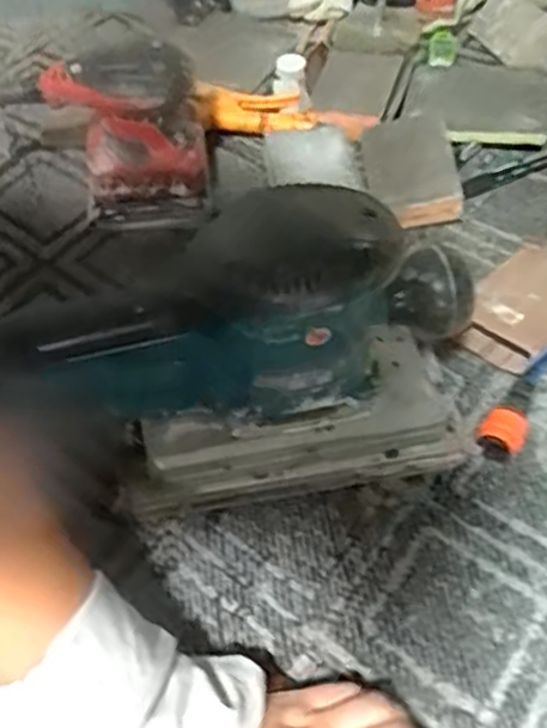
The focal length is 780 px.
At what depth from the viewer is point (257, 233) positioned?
1.309 ft

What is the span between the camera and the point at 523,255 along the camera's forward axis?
24.64 inches

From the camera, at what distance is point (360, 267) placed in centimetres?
38.5

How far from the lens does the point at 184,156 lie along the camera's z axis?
0.636 meters

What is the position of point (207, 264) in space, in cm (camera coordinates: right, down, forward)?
(-3.3, -5.0, 39.0)

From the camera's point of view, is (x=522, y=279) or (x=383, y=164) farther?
(x=383, y=164)

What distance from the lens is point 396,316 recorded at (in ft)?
1.528

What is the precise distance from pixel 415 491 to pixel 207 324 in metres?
0.201

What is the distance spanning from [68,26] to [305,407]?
1.988ft

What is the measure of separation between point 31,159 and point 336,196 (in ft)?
1.349

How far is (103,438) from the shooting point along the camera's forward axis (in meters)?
0.512

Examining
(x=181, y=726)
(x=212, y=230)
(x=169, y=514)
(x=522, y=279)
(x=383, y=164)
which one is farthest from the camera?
(x=383, y=164)

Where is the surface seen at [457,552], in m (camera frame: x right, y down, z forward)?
(0.112, 0.116, 0.494)

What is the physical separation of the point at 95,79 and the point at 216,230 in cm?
26.0

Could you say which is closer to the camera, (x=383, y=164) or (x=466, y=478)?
(x=466, y=478)

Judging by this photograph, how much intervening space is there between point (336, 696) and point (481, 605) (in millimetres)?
119

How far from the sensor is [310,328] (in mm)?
409

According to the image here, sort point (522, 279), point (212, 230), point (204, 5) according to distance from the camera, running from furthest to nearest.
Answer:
point (204, 5), point (522, 279), point (212, 230)

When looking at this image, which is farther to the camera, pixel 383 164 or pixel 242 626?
pixel 383 164

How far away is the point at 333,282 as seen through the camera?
384 millimetres

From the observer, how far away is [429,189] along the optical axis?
0.651 m

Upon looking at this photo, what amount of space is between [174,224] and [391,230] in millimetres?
305

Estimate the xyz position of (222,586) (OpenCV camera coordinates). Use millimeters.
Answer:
(-32, 136, 478)
